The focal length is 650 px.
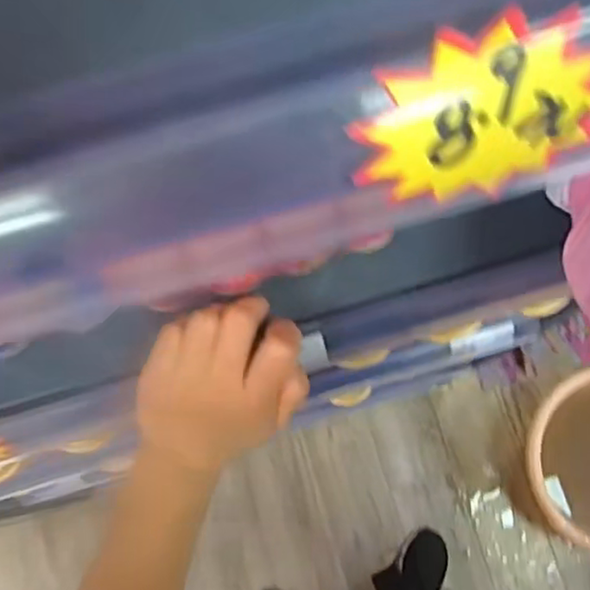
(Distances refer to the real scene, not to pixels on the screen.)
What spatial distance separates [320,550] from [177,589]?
3.648 ft

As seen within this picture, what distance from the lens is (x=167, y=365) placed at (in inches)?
14.65

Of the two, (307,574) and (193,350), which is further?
(307,574)

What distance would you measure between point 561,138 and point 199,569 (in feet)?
4.710

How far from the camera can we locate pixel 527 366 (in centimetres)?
94.8

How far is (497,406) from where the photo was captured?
1448 millimetres

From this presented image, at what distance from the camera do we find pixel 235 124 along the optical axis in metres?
0.142

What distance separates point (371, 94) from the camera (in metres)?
0.141

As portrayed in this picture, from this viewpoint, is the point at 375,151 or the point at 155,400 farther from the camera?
the point at 155,400

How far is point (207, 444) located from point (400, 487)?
1.173m

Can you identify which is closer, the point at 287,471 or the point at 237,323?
the point at 237,323

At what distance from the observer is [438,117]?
14.6 cm

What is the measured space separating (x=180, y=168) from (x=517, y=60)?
0.077 metres

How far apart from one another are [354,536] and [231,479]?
0.301 meters

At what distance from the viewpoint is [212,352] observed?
0.362 m

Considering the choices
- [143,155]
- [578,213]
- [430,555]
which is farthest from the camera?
[430,555]

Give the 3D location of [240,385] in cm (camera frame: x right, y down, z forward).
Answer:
(-3.0, 5.2, 36.8)

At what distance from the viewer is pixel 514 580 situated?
1416 mm

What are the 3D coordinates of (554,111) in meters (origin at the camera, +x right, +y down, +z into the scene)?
(0.060, -0.042, 0.151)

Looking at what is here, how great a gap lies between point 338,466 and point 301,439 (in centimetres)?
10.4

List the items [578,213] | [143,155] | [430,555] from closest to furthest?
[143,155] < [578,213] < [430,555]

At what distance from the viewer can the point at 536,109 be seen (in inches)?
5.88

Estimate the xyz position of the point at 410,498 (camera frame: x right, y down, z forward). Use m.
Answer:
(0.263, 0.462, 1.454)
